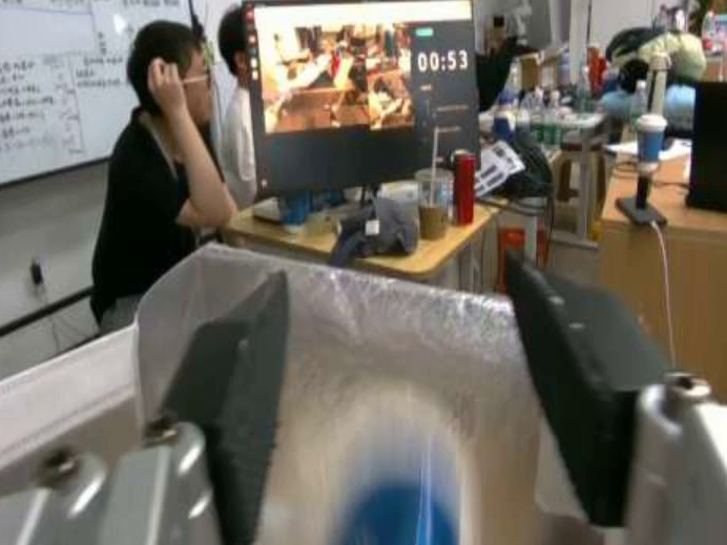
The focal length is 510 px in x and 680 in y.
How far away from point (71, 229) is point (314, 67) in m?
1.720

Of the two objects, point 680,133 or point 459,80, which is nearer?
point 459,80

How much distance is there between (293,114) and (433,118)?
0.361 metres

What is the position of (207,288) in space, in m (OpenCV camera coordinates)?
(-0.109, 0.008, 0.356)

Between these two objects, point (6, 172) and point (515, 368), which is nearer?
point (515, 368)

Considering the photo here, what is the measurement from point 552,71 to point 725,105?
1.656 metres

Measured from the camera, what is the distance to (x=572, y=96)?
245.8cm

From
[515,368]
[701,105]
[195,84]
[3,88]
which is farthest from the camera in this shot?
[3,88]

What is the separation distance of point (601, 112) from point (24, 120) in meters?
2.480

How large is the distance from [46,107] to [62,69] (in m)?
0.140

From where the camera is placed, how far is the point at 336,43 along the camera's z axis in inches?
49.70

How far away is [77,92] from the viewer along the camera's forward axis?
2.172 meters

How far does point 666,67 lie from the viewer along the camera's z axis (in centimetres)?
199.1

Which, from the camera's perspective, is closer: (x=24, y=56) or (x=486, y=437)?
(x=486, y=437)

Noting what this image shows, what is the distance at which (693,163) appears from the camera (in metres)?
1.253

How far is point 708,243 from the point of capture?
1178 millimetres

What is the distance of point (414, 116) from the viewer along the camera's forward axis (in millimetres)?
1324

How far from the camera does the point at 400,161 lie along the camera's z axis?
1.339m

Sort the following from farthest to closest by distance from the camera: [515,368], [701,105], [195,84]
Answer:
[195,84] > [701,105] > [515,368]

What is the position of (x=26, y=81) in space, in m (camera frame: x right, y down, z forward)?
(-1.355, -0.578, 2.007)

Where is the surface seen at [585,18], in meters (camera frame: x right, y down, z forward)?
(2.143, -1.841, 4.912)

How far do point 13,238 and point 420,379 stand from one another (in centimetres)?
245.3

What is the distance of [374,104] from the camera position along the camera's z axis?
4.282 ft
